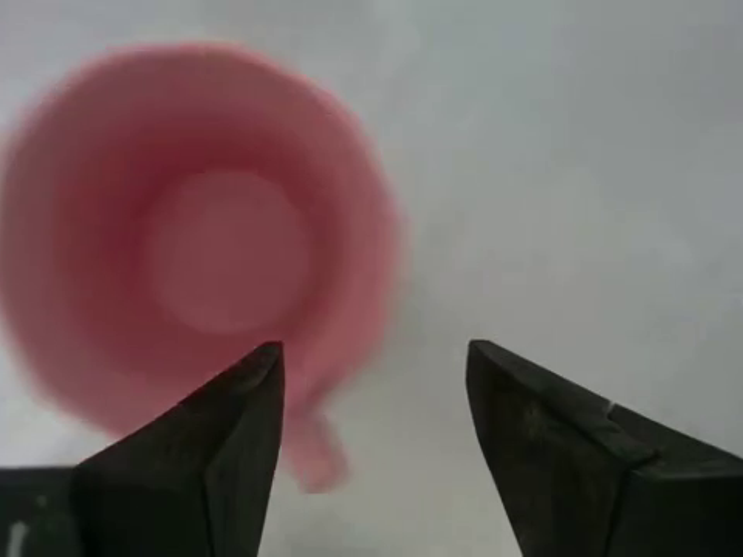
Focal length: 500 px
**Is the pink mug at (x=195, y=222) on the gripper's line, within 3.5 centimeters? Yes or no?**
No

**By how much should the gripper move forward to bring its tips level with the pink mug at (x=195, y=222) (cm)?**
Approximately 9.7 centimeters

